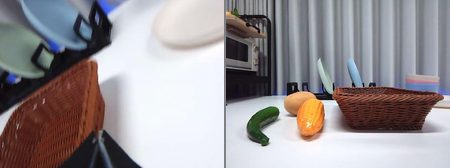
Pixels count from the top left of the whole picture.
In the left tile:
If I want the fingers aimed exactly at the cream plate at column 214, row 3, how do I shift them without going forward? The move is 7.6 inches right and 2.2 inches up.
If we only count the gripper's forward direction, how far is the cream plate at column 214, row 3 from the fingertips? It's 13.0 inches.
How far must I push the gripper forward so the fingertips line up with the basket at column 48, row 129? Around 11.4 inches to go.
lateral delta fingertips to the basket at column 48, row 129 3.6 inches left, roughly.
